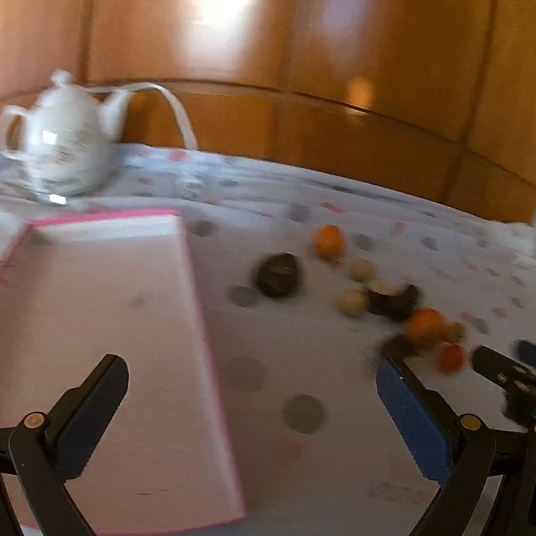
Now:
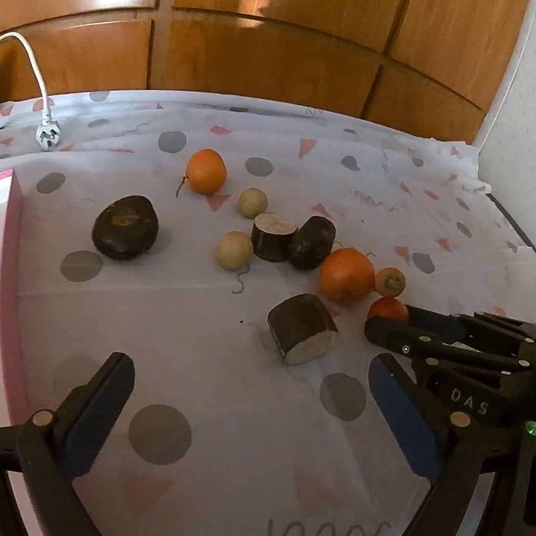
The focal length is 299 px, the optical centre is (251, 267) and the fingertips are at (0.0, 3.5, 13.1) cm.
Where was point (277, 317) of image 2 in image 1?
[385, 346]
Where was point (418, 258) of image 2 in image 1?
[477, 322]
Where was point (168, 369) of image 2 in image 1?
[308, 374]
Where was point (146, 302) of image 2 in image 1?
[292, 328]
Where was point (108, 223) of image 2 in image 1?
[267, 270]
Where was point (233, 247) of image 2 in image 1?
[353, 299]
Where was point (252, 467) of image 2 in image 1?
[361, 443]
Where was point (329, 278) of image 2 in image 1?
[418, 327]
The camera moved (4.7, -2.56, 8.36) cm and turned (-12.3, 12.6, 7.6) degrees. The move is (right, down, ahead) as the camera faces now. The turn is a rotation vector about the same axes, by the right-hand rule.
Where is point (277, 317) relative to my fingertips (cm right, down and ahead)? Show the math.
Match in image 1: (385, 346)
Lens distortion: too large to triangulate
Depth ≈ 16.4 cm
Right of the camera = (x − centre x) × depth ÷ focal length = (277 − 251) × 16.4 ÷ 299 = 1.4 cm
Down from the camera = (y − centre y) × depth ÷ focal length = (317 − 267) × 16.4 ÷ 299 = 2.7 cm
From the fingertips = (right, down, depth) − fingertips = (1.4, 2.7, 16.4) − (0.0, 3.5, 13.1) = (1.4, -0.8, 3.3) cm
Between the fingers? no
